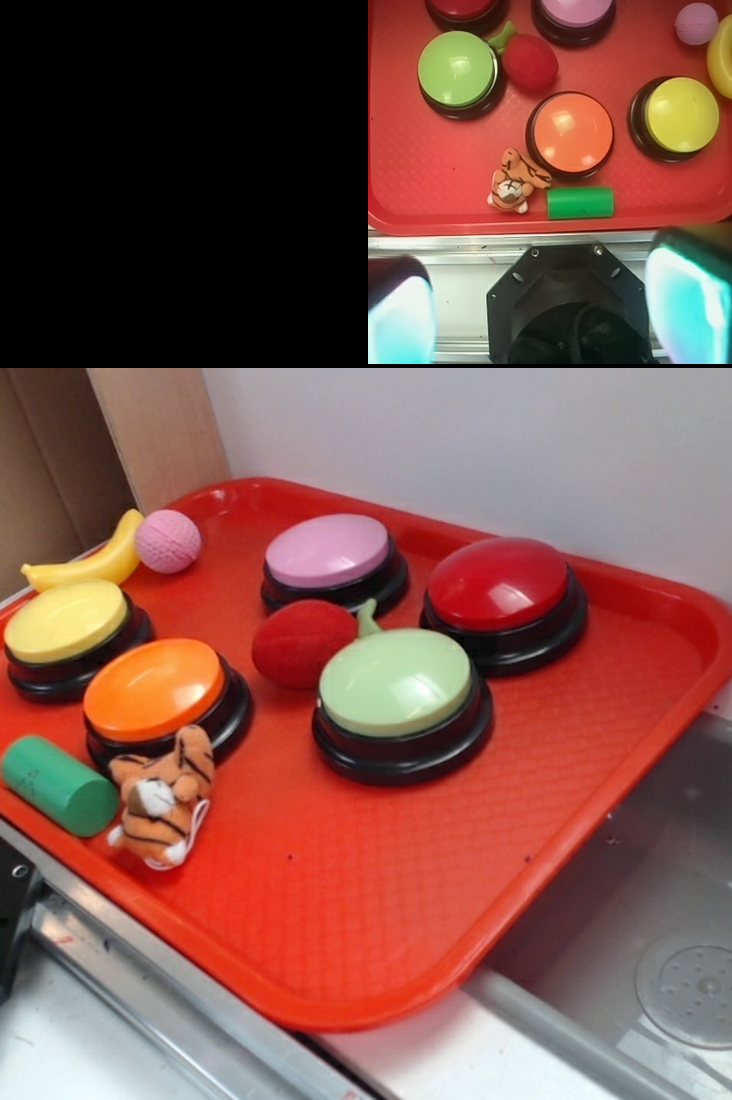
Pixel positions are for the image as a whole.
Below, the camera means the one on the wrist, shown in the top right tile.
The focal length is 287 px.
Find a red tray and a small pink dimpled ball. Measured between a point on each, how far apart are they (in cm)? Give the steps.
Red tray: at (392, 184), depth: about 28.9 cm
Small pink dimpled ball: at (697, 23), depth: about 27.0 cm
Gap in the image plane: about 34.6 cm
Depth gap = 28.9 - 27.0 = 1.9 cm
Total distance = sqrt(gap in the image plane^2 + depth gap^2) = sqrt(34.6^2 + 1.9^2) = 34.7 cm
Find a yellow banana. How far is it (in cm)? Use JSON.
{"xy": [727, 56], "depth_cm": 27.3}
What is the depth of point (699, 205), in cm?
29.5
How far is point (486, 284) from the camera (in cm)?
29.2
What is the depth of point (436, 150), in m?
0.291
